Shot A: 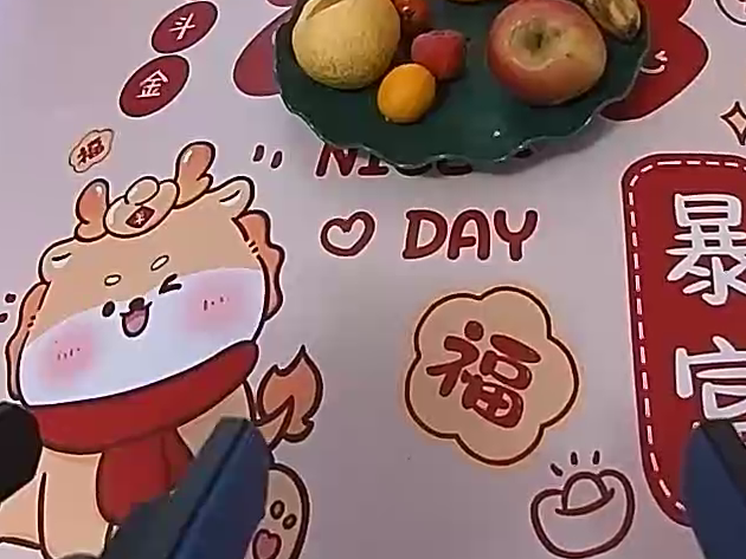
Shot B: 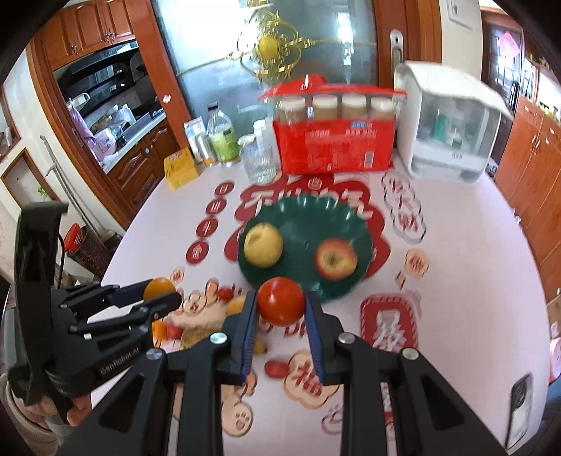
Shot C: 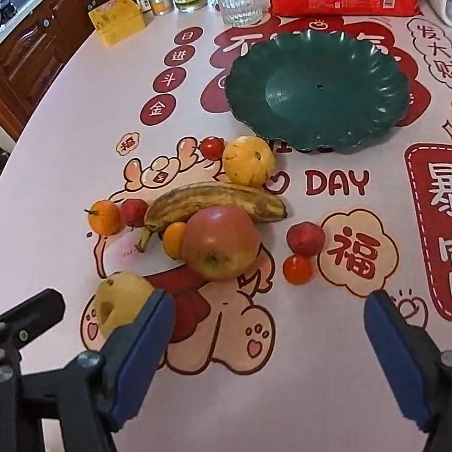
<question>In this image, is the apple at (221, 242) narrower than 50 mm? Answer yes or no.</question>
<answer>No.</answer>
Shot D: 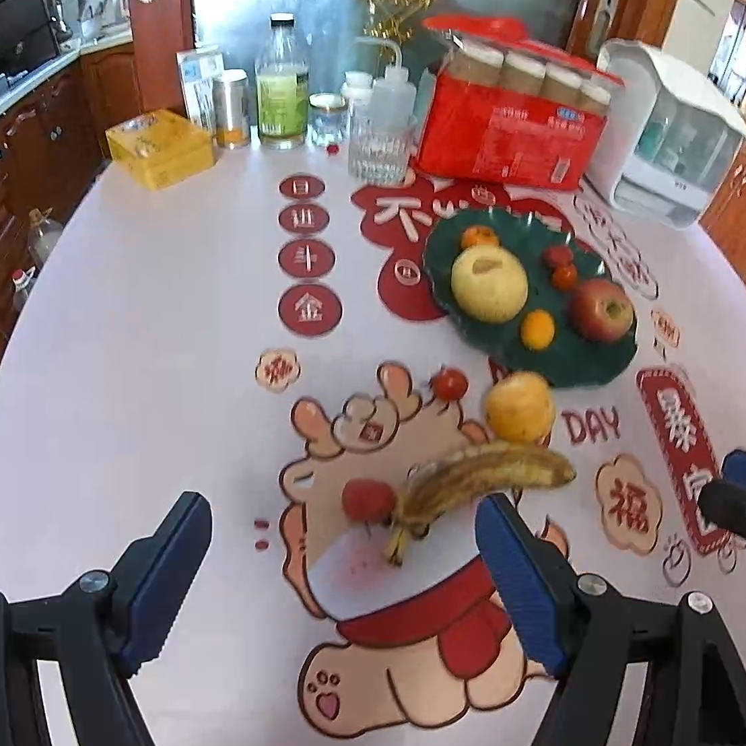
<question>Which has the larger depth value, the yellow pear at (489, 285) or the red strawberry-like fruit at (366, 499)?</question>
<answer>The yellow pear.</answer>
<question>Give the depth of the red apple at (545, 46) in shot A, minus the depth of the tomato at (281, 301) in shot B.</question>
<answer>281 mm.</answer>
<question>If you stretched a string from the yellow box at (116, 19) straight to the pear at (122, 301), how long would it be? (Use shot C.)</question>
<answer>586 mm.</answer>
